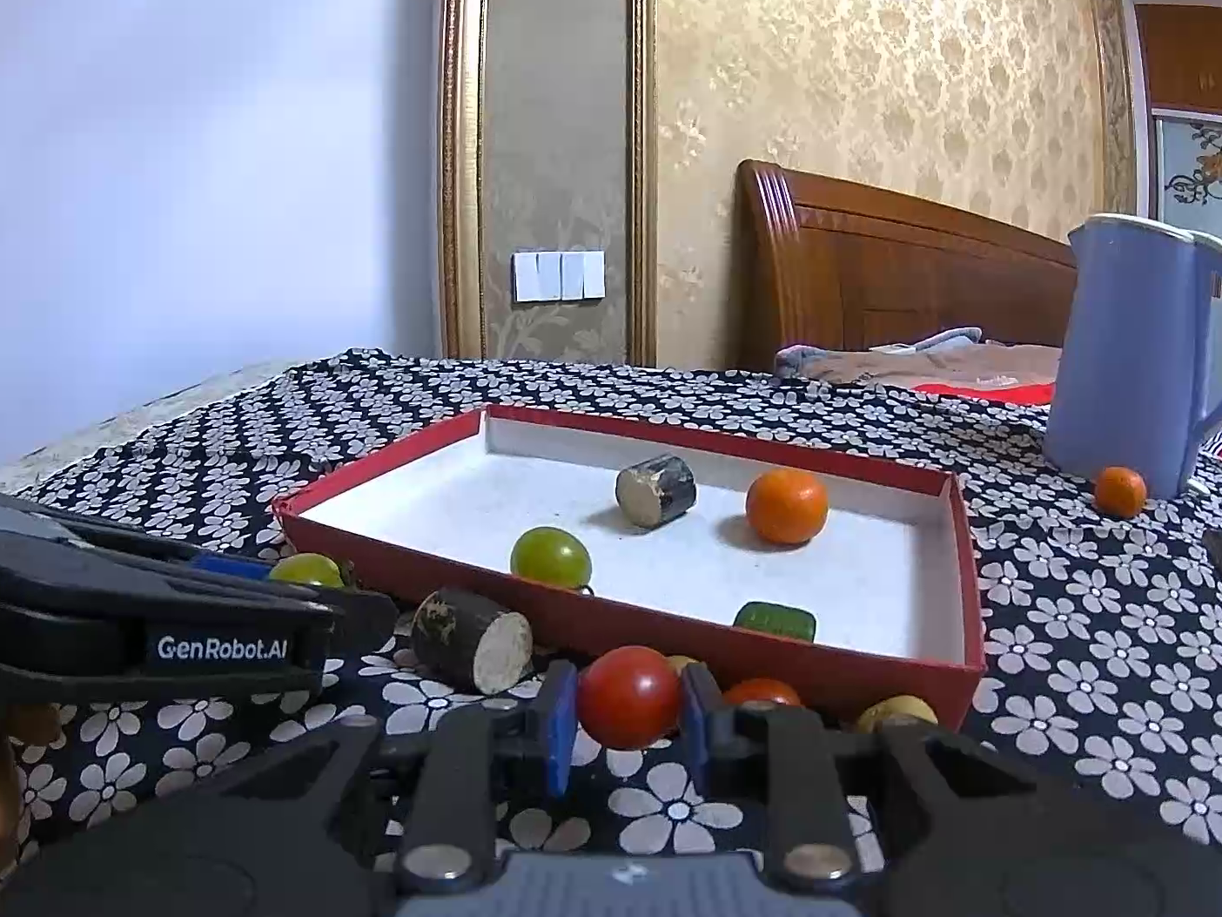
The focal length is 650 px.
1. If the blue jug seen at (1132, 368) were exchanged with the round green fruit seen at (552, 557), would the blue jug seen at (1132, 368) have to travel leftward in the camera's view?
Yes
2. If some code reports x(the small orange seen at (788, 506)) > x(the round green fruit seen at (552, 557)) for this photo, which way across the image, left or right, does its x-axis run?
Right
3. Which way should a wrist camera swing, left or right, to re-center its view from the small orange seen at (788, 506) to the blue jug seen at (1132, 368)?
Right
